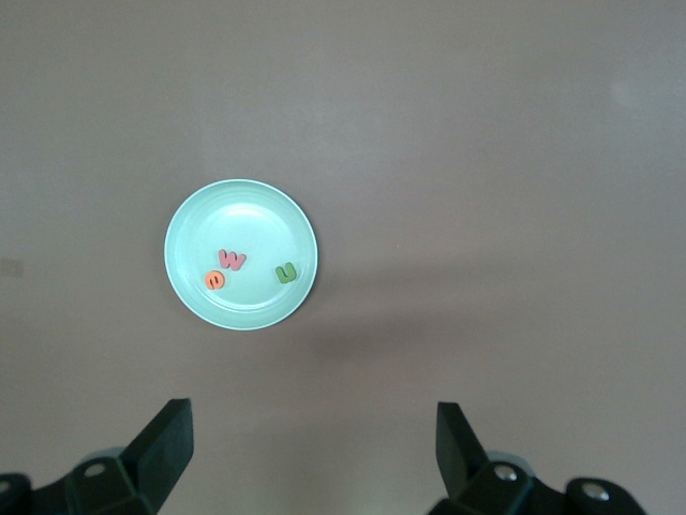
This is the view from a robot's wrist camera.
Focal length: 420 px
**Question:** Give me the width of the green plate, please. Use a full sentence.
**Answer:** The green plate measures 199 millimetres across.

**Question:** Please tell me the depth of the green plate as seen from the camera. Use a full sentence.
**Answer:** Along the camera's viewing axis, the green plate is 549 millimetres out.

